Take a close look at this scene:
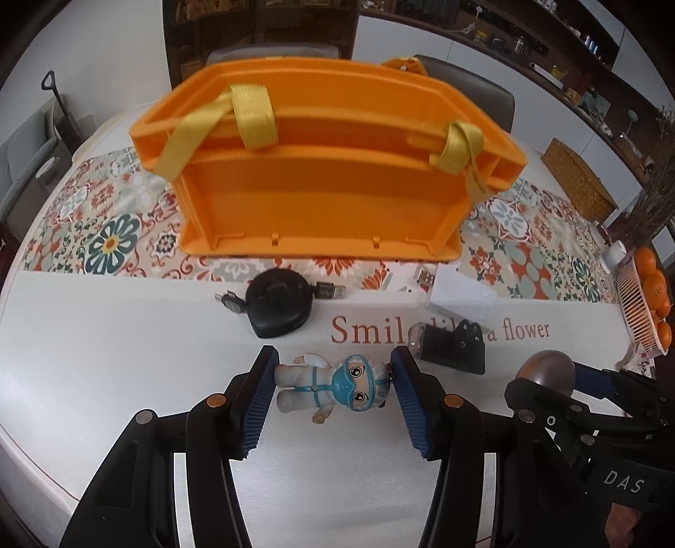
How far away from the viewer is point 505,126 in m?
0.563

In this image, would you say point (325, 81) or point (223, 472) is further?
point (325, 81)

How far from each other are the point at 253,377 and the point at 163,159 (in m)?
0.142

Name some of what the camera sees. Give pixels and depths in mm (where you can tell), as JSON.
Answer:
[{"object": "black retractable cable reel", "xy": [278, 308]}, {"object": "orange caddy", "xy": [320, 176], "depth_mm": 173}, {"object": "white table", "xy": [106, 358]}, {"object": "small figurine keychain", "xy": [333, 381], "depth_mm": 99}]

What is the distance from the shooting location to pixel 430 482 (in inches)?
6.20

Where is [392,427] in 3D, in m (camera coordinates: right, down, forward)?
(0.046, 0.111, 0.180)

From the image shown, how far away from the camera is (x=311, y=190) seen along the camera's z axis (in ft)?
0.612

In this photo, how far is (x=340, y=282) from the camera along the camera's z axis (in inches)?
9.39

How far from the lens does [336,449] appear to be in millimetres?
168

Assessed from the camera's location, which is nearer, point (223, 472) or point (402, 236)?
point (223, 472)

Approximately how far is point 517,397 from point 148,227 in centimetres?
37.4

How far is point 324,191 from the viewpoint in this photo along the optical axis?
0.614ft

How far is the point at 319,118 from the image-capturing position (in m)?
0.121

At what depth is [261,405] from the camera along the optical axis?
8.7cm

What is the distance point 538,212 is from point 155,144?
555 millimetres

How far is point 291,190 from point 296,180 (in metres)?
0.012

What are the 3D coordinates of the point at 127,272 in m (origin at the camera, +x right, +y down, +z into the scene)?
(-0.223, -0.015, 0.213)

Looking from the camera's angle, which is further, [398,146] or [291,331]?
[291,331]
